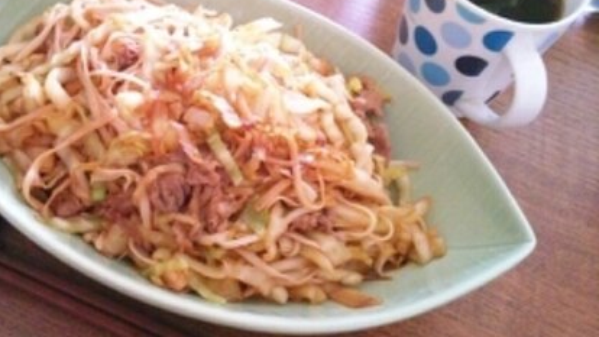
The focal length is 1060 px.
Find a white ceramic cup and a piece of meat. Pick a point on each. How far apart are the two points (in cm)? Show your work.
White ceramic cup: at (479, 33), depth ≈ 47.7 cm
Piece of meat: at (311, 223), depth ≈ 45.3 cm
Gap in the image plane ≈ 11.2 cm
Depth gap = 47.7 − 45.3 = 2.4 cm
Total distance = √(gap in the image plane² + depth gap²) = √(11.2² + 2.4²) = 11.5 cm
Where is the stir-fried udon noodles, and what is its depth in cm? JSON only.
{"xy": [203, 152], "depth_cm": 45.2}
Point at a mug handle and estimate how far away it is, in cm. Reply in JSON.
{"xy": [523, 88], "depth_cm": 46.8}
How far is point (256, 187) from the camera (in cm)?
45.2
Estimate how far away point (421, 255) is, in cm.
45.2
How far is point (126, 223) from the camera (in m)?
0.441
